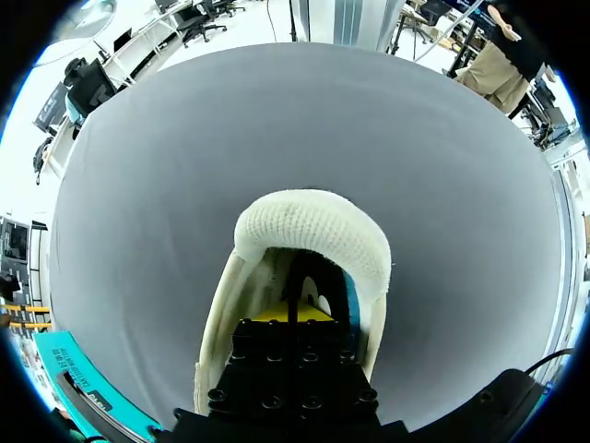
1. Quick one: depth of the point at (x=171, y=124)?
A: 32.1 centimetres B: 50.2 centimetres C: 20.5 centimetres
C: 20.5 centimetres
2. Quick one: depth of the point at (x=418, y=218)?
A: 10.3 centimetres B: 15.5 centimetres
B: 15.5 centimetres
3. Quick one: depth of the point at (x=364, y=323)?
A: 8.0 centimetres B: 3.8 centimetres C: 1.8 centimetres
A: 8.0 centimetres
